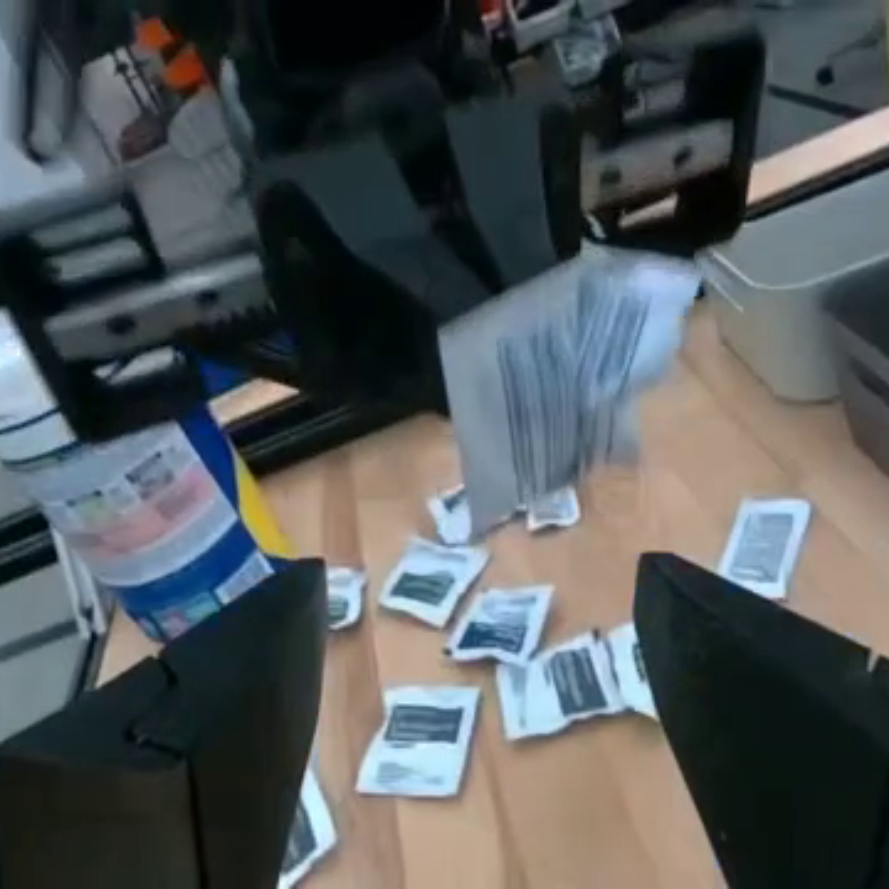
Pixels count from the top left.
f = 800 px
<question>How far should the fingers shift up or down, in the wrist frame, to be in line with the small white packet at (416, 756)?
[A] down: 200 mm [B] up: 200 mm</question>
<answer>A</answer>
<question>Determine the axial distance between the fingertips and the small white packet at (416, 756).
[A] 47 mm [B] 95 mm [C] 193 mm</question>
<answer>C</answer>
<question>How far laterally do the gripper fingers have to travel to be aligned with the small white packet at (416, 756)?</question>
<answer>Left: 3 mm.</answer>
